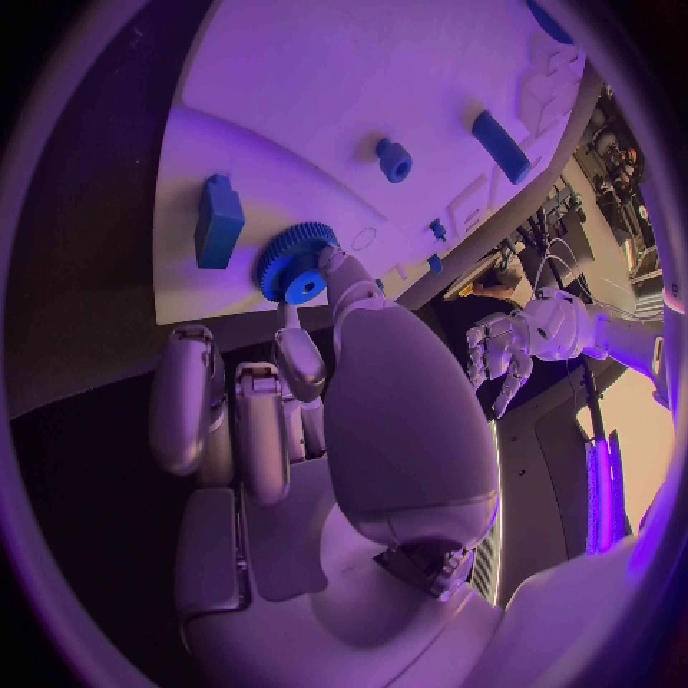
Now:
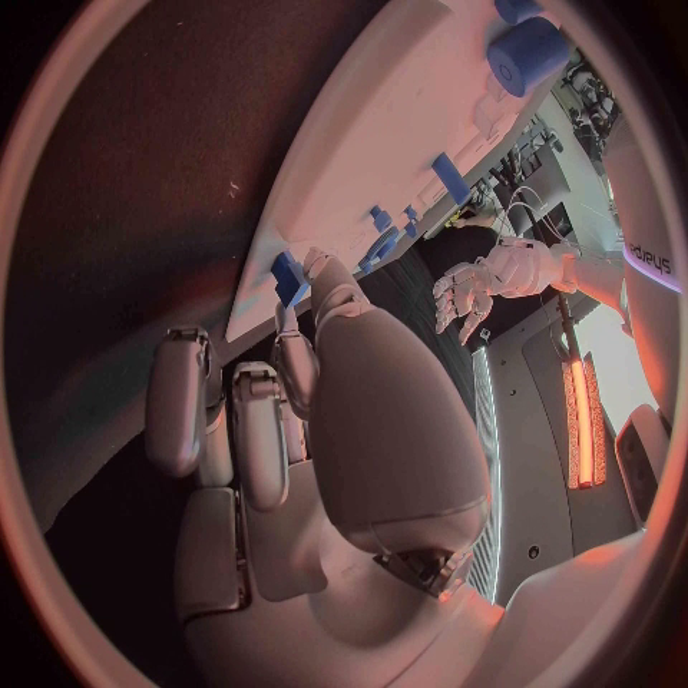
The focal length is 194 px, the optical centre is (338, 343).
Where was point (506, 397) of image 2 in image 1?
[514, 477]
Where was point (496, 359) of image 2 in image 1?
[506, 434]
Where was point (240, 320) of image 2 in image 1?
[174, 296]
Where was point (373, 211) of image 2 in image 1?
[378, 146]
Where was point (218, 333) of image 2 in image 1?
[144, 308]
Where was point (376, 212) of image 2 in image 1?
[383, 147]
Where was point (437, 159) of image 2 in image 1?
[480, 117]
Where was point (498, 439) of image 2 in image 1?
[501, 521]
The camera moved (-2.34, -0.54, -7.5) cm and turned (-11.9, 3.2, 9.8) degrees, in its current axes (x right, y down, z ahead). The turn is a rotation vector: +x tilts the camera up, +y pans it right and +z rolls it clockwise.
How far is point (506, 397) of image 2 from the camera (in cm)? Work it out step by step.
In image 1: (514, 477)
Lens distortion: too large to triangulate
Depth ~ 166.4 cm
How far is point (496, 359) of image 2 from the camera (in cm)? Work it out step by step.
In image 1: (506, 434)
Lens distortion: too large to triangulate
Depth ~ 221.0 cm
